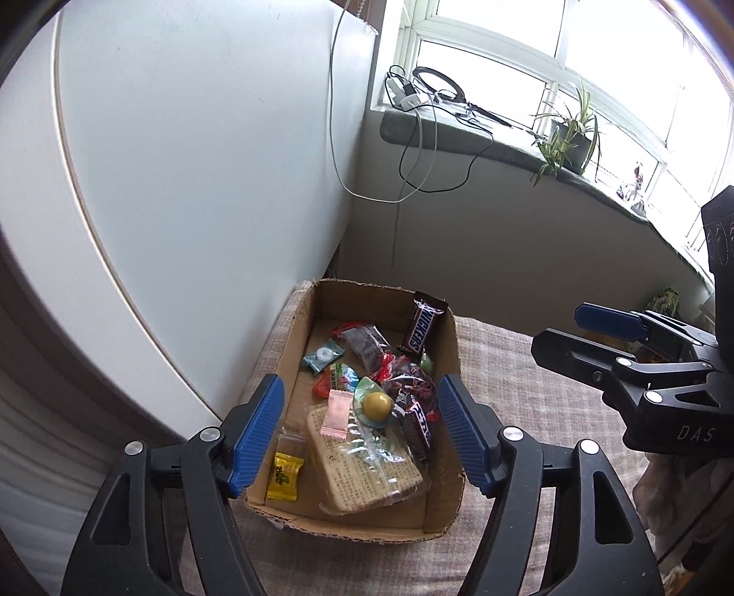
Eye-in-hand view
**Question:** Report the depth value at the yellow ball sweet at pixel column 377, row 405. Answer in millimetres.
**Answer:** 238 millimetres or so.

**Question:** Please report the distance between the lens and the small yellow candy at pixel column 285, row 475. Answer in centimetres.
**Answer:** Around 21.6 centimetres.

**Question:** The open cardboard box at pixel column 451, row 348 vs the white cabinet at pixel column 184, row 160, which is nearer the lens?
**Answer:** Closer: the white cabinet

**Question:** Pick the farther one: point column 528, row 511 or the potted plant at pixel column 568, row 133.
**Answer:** The potted plant at pixel column 568, row 133, by depth.

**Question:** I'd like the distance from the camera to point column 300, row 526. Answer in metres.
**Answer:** It's roughly 0.160 metres from the lens.

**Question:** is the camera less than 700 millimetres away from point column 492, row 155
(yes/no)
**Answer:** yes

